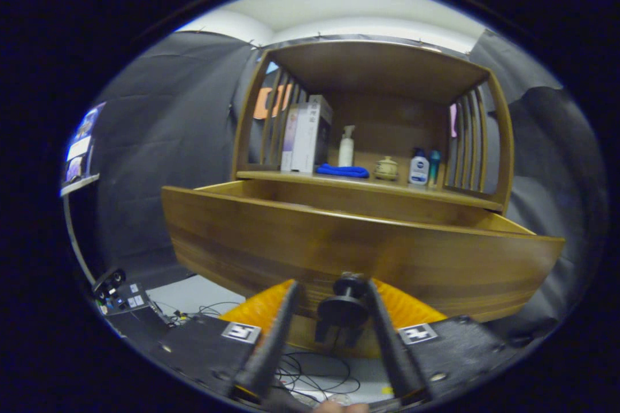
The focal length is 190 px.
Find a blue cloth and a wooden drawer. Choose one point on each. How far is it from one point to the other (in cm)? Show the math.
Blue cloth: at (345, 171), depth ≈ 49.5 cm
Wooden drawer: at (261, 233), depth ≈ 15.2 cm
Offset in the image plane ≈ 16.8 cm
Depth offset = 49.5 − 15.2 = 34.3 cm
Straight-line distance = √(offset in the image plane² + depth offset²) = √(16.8² + 34.3²) = 38.2 cm
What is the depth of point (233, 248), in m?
0.161
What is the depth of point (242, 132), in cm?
33.4
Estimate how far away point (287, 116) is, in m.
0.496
